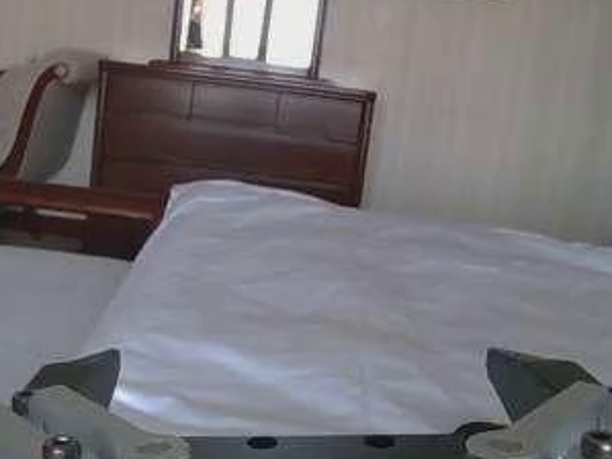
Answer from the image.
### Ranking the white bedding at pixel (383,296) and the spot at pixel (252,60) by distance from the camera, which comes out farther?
The spot at pixel (252,60)

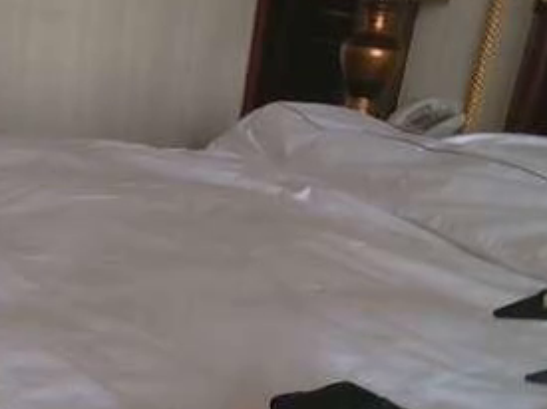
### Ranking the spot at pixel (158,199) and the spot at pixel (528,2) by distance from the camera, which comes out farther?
The spot at pixel (528,2)

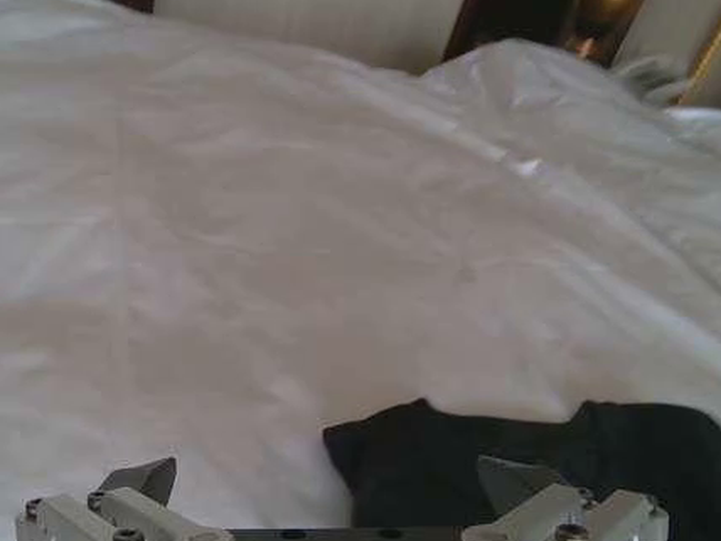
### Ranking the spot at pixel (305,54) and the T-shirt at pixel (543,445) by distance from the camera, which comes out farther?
The spot at pixel (305,54)

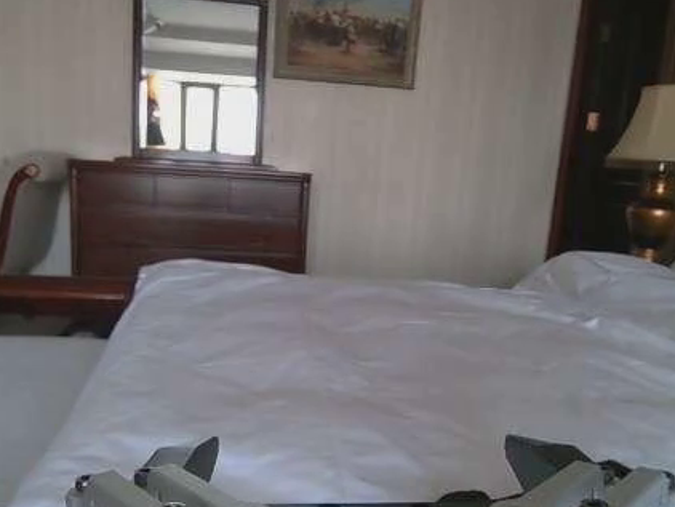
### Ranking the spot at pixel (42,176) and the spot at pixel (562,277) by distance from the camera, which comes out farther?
The spot at pixel (42,176)

